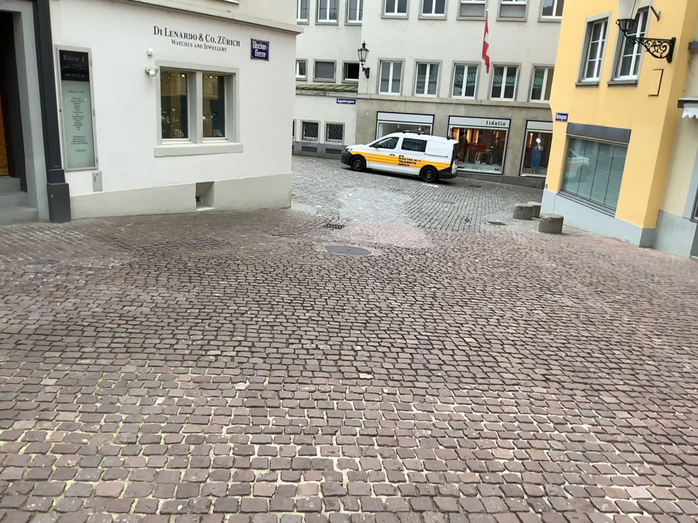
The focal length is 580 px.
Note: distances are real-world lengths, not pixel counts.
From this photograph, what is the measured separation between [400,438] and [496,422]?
652 mm

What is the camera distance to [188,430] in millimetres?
2982

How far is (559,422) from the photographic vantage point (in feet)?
11.3

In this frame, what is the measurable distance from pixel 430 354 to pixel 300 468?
77.6 inches

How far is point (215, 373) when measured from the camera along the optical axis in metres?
3.73

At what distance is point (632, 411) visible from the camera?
373cm

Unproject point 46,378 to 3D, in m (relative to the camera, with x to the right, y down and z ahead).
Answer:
(-1.76, 0.69, 3.44)

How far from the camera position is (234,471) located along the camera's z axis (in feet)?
8.70

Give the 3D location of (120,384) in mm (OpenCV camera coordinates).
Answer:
(-1327, 728, 3441)

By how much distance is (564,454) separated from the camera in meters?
3.05

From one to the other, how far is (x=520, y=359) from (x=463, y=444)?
167cm

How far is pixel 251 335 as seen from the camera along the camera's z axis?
451 centimetres

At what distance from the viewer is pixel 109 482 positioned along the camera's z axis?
2.49 m

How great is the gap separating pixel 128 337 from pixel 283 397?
4.75 feet

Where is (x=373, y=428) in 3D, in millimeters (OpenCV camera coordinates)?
(166, 910, 3174)

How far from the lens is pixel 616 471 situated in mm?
2941

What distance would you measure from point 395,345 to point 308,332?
0.71 m
